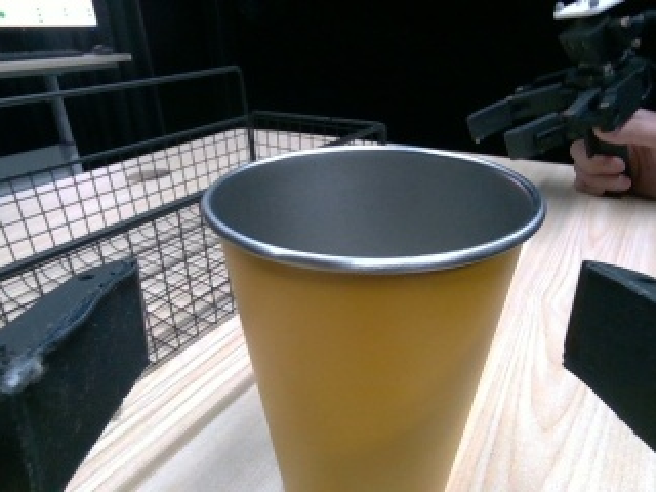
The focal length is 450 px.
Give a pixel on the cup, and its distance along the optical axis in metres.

(370, 308), 0.090 m

